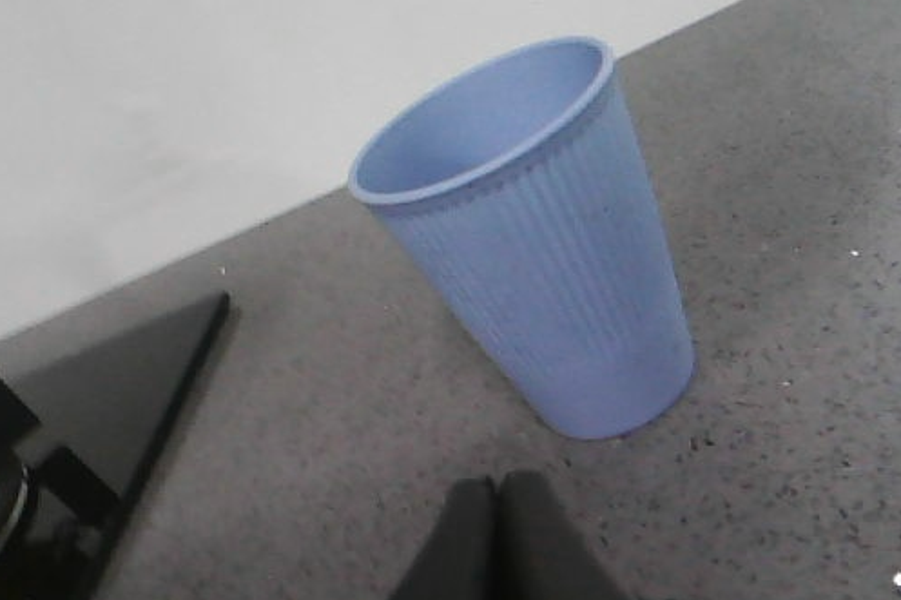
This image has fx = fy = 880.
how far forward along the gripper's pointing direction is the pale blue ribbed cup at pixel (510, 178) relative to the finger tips about 0.115 m
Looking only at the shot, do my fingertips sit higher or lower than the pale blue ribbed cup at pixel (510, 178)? lower
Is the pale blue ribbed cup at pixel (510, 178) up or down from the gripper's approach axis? up
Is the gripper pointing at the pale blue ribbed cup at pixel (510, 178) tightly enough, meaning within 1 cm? no
